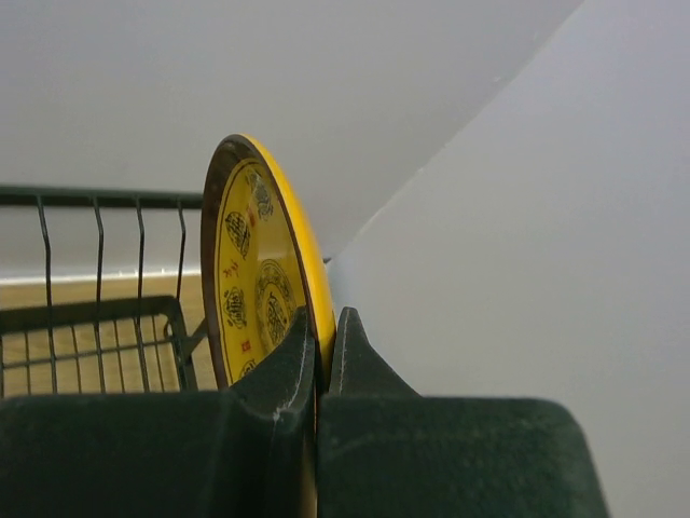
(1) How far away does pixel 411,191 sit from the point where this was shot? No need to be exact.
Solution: Pixel 411,191 sits about 0.48 m away.
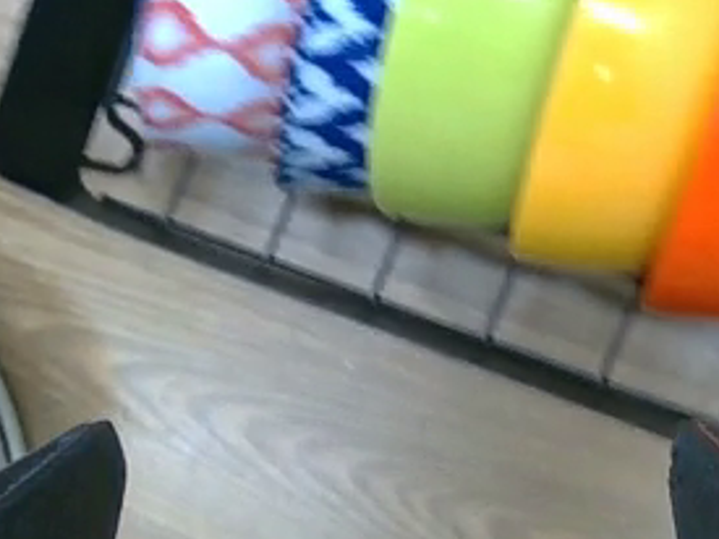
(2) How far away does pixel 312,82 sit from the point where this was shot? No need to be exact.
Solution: Pixel 312,82 sits about 0.22 m away.
